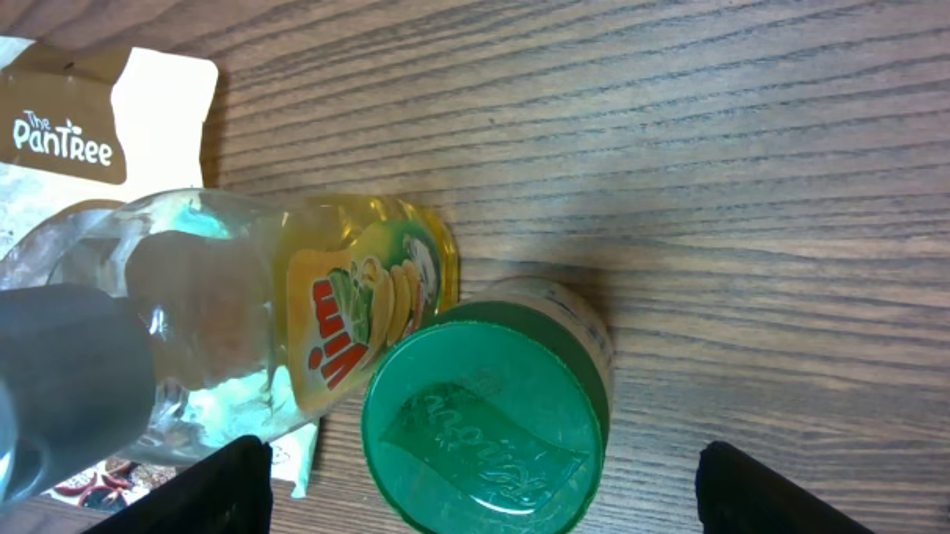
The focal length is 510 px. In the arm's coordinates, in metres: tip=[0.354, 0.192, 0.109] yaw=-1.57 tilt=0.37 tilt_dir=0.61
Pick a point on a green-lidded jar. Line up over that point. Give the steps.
Green-lidded jar: pixel (486, 412)
Going straight down, the gripper lands at: (526, 401)
Error right in the image ≈ -0.011 m
Error up in the image ≈ -0.004 m
Image right, in the arm's axes = (cos(yaw), sin(yaw)) = (cos(-1.57), sin(-1.57)) = (0.001, -1.000)
Image up, in the arm's axes = (-sin(yaw), cos(yaw)) = (1.000, 0.001)
Move = error right · image right + error up · image up = -0.011 · (0.001, -1.000) + (-0.004) · (1.000, 0.001) = (-0.004, 0.011) m
Target = tip + move = (0.354, 0.192) + (-0.004, 0.011) = (0.350, 0.203) m
Length of the move = √((-0.004)² + 0.011²) = 0.012 m
Already lined up (within 0.02 m)? 0.012 < 0.02, so yes
